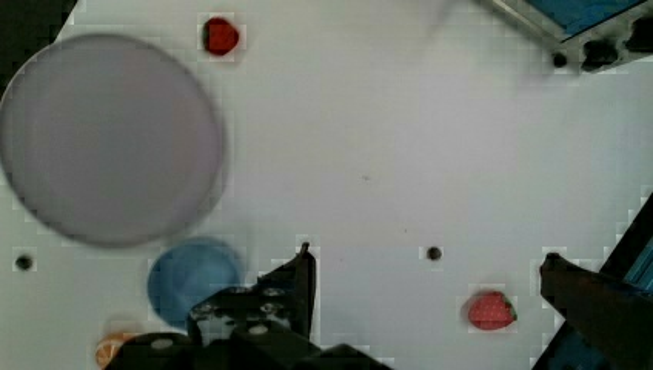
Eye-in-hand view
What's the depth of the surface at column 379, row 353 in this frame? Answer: 51.3 centimeters or so.
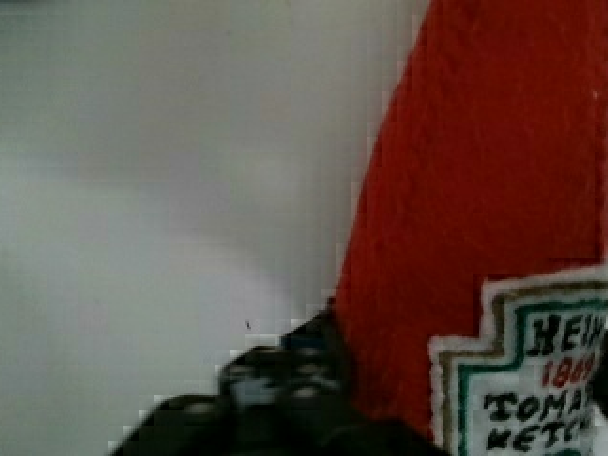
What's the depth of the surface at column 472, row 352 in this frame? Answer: 14.1 centimeters or so.
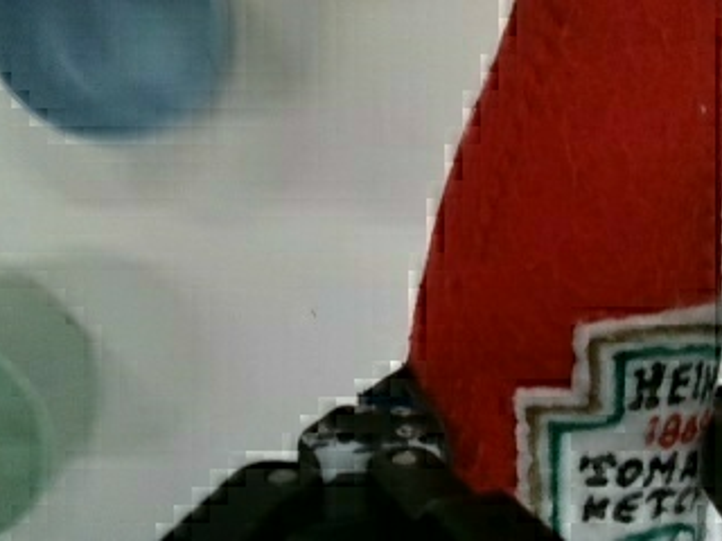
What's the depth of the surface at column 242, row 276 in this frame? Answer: 39.8 centimeters or so.
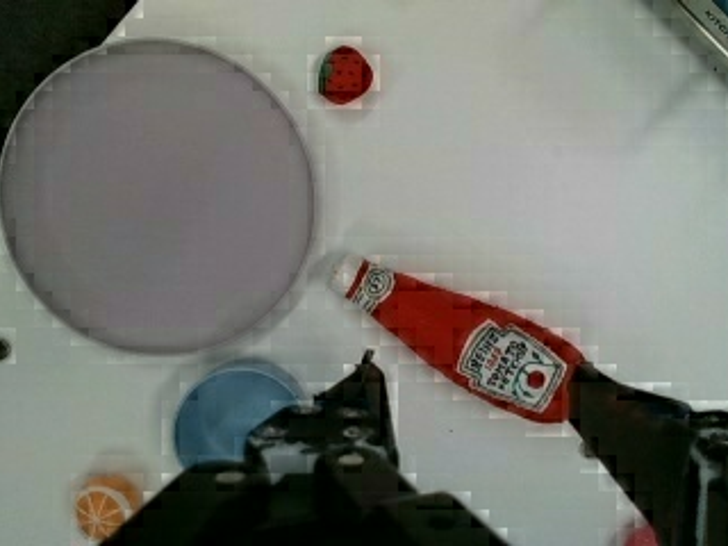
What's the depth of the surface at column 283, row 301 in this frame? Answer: 56.5 centimeters or so.
